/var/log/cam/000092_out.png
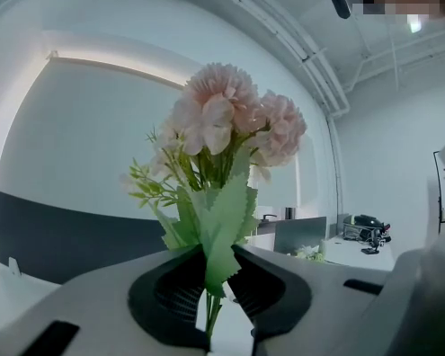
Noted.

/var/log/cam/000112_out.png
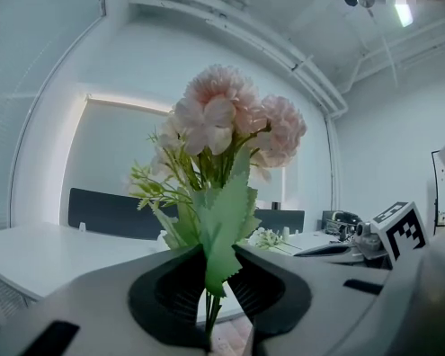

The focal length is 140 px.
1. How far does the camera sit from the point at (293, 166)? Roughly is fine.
approx. 146 cm
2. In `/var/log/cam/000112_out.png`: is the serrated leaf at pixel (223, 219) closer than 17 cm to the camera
yes
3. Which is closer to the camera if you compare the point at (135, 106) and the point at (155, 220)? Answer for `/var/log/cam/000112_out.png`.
the point at (155, 220)
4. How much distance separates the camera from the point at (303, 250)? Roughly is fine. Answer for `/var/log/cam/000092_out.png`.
approx. 54 cm
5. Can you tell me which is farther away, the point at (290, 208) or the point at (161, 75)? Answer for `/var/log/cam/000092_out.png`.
the point at (290, 208)
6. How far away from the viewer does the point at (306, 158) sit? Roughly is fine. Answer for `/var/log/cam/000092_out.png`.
approx. 126 cm
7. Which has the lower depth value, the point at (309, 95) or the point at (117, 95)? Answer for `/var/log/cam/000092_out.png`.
the point at (117, 95)
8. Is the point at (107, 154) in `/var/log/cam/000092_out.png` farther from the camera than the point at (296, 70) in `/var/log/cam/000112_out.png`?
no
